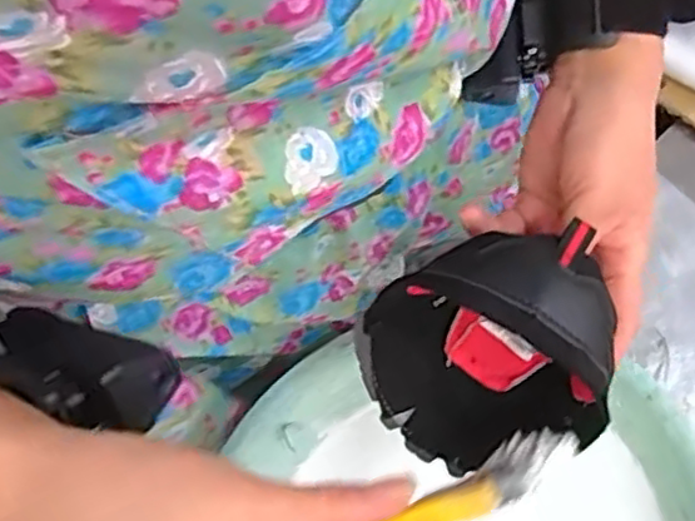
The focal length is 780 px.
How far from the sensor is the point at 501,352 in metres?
0.375

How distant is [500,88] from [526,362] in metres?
0.139

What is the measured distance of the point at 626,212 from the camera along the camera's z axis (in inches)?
13.89

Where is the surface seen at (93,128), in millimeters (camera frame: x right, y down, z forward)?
(-64, -34, 228)

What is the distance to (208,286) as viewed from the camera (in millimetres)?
333

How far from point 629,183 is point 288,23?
0.199 meters

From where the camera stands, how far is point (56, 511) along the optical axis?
0.790ft

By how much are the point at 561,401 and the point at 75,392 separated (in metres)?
0.224

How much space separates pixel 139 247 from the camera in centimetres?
29.4

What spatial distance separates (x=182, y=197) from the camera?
0.273 metres

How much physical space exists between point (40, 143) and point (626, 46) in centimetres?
25.0

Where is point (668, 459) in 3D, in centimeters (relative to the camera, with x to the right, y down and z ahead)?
(19.5, 12.1, 43.7)

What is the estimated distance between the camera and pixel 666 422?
42.5 cm

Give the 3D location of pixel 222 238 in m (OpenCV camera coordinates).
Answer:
(-0.043, -0.007, 0.305)

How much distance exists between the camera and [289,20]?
0.212 metres

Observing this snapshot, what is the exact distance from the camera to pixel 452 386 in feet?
1.317

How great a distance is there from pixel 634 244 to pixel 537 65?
0.103 meters

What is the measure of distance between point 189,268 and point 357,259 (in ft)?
0.445
